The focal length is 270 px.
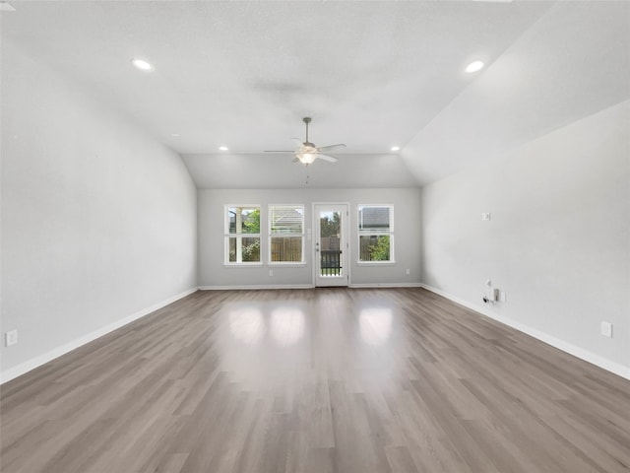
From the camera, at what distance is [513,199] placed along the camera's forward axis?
3.70 m

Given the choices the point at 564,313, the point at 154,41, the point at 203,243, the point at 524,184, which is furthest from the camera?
the point at 203,243

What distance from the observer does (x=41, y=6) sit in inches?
79.1

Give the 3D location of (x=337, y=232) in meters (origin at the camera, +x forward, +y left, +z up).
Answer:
(6.88, -0.56, 0.11)

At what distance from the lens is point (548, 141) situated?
314 cm

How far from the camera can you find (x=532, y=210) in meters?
3.39

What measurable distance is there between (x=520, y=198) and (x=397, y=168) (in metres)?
2.84

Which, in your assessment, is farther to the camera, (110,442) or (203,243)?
(203,243)

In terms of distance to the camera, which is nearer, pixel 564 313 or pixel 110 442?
pixel 110 442

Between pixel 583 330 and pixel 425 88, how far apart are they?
302 cm

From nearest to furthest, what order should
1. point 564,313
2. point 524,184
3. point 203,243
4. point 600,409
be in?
1. point 600,409
2. point 564,313
3. point 524,184
4. point 203,243

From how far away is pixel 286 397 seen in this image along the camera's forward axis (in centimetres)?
208

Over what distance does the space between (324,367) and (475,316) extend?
9.29 ft

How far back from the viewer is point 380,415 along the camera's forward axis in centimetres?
185

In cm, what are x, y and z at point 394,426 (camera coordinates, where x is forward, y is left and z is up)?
(174, -50, -121)

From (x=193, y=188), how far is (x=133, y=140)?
228 cm

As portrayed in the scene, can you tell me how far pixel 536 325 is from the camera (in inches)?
130

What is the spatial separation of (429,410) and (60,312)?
3598 mm

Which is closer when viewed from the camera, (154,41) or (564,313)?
(154,41)

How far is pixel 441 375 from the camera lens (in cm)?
237

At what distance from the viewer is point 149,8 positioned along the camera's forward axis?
2.02 meters

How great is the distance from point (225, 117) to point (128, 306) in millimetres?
3039

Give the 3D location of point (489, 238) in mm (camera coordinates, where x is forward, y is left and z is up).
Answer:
(4176, -2666, -38)
